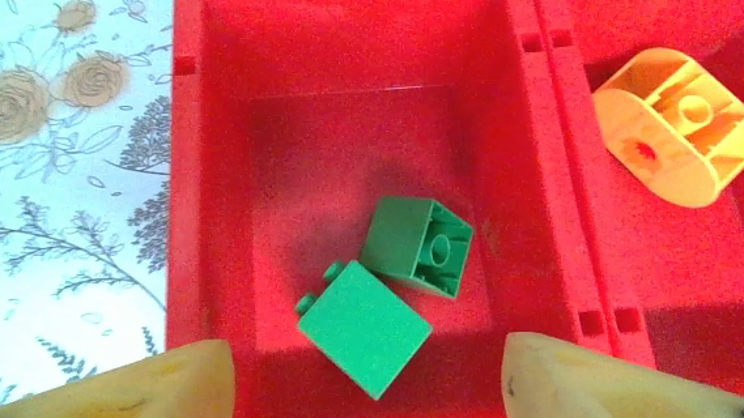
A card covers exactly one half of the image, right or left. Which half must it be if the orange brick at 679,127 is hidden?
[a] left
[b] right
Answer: [b] right
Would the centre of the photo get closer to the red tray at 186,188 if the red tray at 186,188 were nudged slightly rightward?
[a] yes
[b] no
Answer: [a] yes
